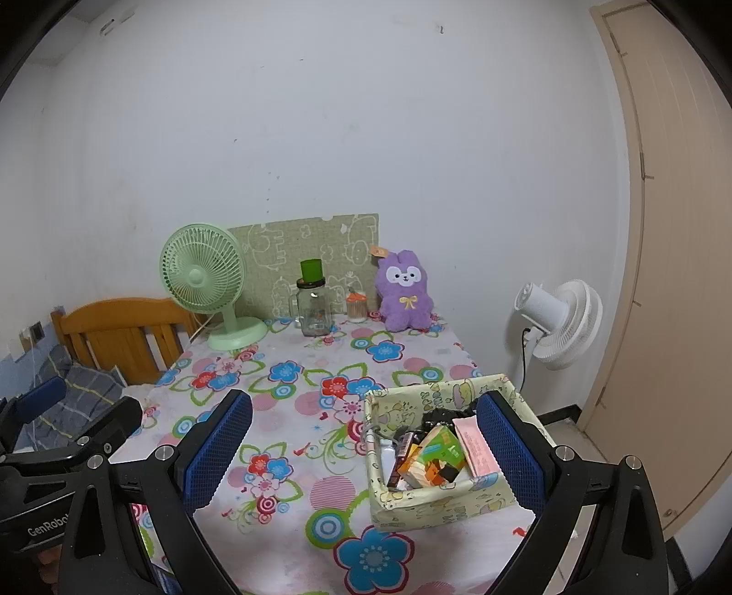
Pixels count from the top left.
(1) Does the purple plush toy have a width below 0.06 metres?
a) No
b) Yes
Solution: a)
(2) To reach where the white fan sits, must the fabric basket at pixel <390, 408> move closer to the camera or farther from the camera?
a) farther
b) closer
Solution: a)
(3) Toward the fabric basket at pixel <390, 408>: must the white fan shift left or right in the frame?
a) right
b) left
Solution: b)
(4) what's the camera-frame offset from the white fan at pixel <565, 319> to the purple plush toy at pixel <400, 282> (left/right, up/down, forward/back)?
a) left: 0.488 metres, up: 0.095 metres, forward: 0.043 metres
b) left: 0.488 metres, down: 0.095 metres, forward: 0.043 metres
c) right: 0.488 metres, up: 0.095 metres, forward: 0.043 metres
d) right: 0.488 metres, down: 0.095 metres, forward: 0.043 metres
Solution: a)
(5) In the image, going from the purple plush toy to the fabric basket at pixel <390, 408>, is the direction up or down?
a) down
b) up
Solution: a)
